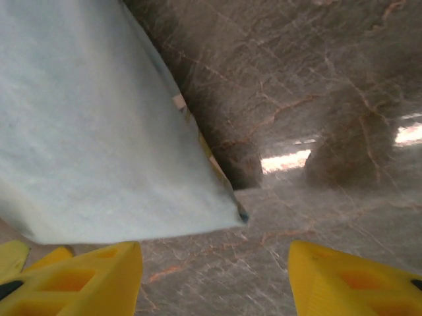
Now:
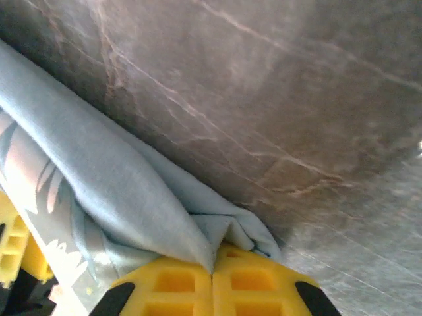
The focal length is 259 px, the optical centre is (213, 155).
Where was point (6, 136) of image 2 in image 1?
out of view
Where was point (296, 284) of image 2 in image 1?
on the gripper
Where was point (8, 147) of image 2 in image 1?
out of view
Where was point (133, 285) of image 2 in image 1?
on the gripper
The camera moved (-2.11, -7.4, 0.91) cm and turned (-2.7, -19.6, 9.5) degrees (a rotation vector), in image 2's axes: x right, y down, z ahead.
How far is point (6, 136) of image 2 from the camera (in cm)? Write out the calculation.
Match in image 1: out of view, so can't triangulate
Depth by eye: about 7.2 cm
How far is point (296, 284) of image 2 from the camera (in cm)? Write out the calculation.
Match in image 1: it moves with the camera, so can't triangulate
Depth by eye: about 6.2 cm
